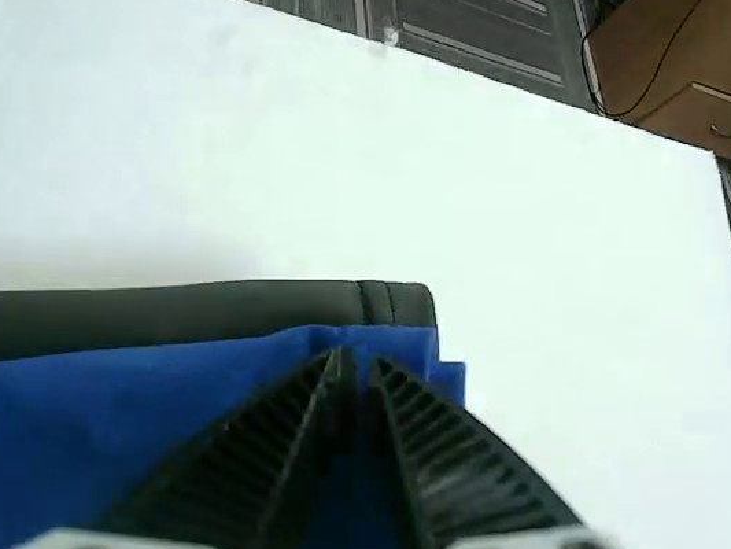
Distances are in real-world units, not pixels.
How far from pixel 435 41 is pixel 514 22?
27.7cm

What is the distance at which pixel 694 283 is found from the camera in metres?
0.317

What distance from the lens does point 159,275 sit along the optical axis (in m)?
0.202

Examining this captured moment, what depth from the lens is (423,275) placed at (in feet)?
0.809

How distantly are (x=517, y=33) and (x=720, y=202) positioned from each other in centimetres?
128.9

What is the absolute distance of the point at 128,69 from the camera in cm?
22.4

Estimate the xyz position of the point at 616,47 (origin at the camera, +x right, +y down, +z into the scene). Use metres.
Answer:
(0.643, -0.581, 1.573)

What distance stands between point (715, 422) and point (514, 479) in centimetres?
24.5

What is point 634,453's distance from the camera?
259 millimetres

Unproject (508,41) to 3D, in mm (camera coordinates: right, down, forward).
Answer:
(342, -558, 1481)

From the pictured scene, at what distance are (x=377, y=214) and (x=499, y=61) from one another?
4.332ft

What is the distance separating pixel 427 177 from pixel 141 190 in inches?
4.54

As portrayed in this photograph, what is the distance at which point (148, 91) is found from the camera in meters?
0.225

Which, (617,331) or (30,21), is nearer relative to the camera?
(30,21)

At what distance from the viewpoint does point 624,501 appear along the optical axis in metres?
0.249

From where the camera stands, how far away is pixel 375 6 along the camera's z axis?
133.5 cm

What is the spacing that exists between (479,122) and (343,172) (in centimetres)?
8.1

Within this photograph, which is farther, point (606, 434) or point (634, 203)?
point (634, 203)

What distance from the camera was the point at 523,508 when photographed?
0.086 m

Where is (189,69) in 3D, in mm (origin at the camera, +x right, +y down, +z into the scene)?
(-65, -76, 235)
